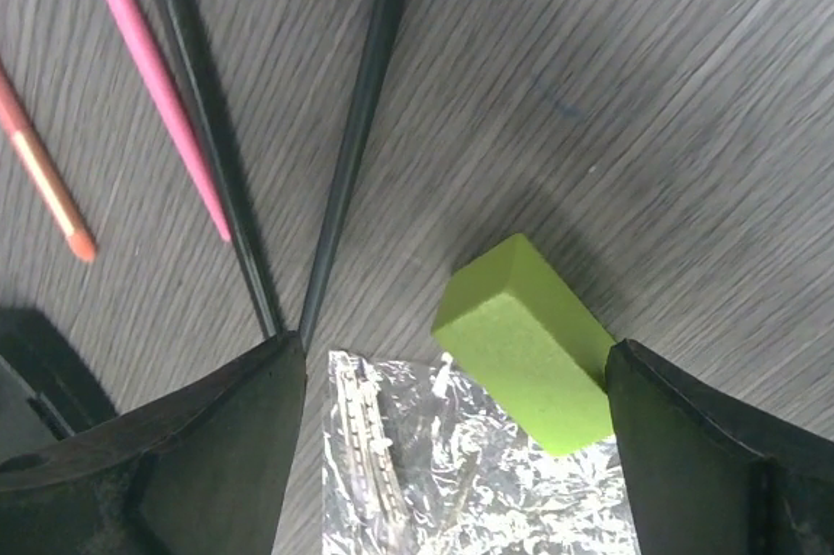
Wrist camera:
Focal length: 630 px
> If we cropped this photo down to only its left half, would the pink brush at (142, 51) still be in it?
yes
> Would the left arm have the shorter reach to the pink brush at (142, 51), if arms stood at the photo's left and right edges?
yes
